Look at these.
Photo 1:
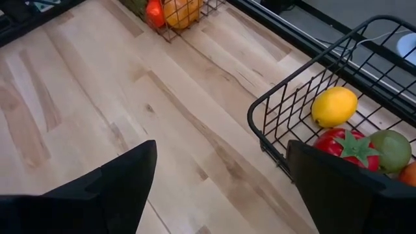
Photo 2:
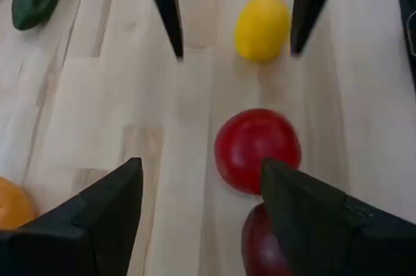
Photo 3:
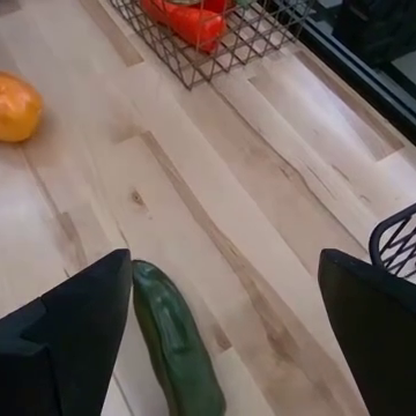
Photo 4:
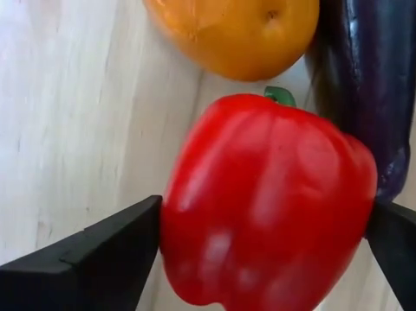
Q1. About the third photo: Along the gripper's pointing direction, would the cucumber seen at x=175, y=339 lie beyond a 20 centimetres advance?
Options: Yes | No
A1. No

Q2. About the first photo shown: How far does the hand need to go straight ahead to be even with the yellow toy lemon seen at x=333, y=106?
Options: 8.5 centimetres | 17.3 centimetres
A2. 17.3 centimetres

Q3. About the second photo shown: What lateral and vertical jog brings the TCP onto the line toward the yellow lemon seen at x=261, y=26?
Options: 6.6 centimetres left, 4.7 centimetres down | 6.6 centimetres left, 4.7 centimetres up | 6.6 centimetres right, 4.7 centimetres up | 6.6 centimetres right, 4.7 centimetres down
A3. 6.6 centimetres right, 4.7 centimetres up

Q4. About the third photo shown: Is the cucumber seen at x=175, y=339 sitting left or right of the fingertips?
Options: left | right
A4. left

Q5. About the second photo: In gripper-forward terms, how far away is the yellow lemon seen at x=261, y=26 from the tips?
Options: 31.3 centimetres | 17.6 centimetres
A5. 17.6 centimetres

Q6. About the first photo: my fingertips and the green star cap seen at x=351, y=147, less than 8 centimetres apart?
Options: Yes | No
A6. No

